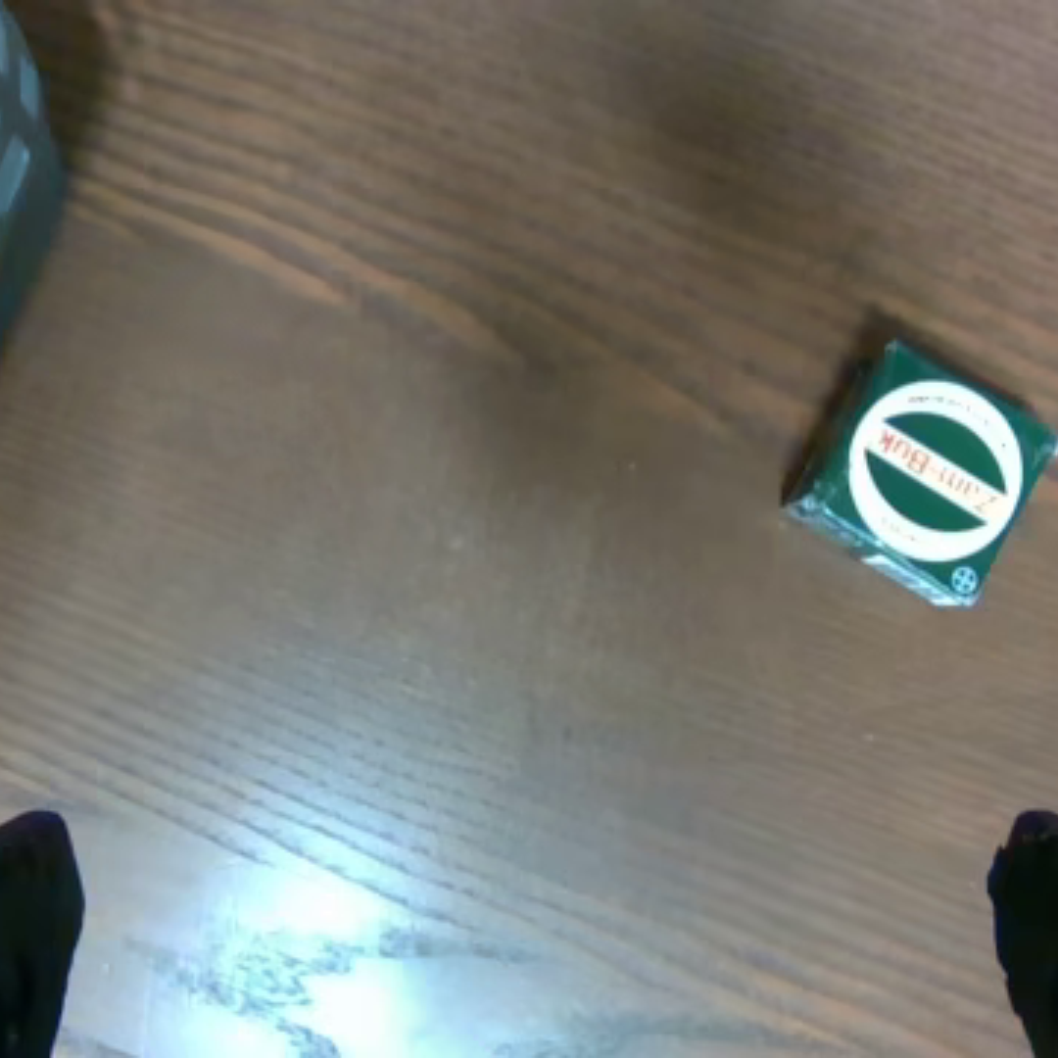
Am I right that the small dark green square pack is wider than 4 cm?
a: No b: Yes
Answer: b
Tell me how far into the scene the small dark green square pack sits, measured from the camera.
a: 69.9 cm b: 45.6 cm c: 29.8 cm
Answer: c
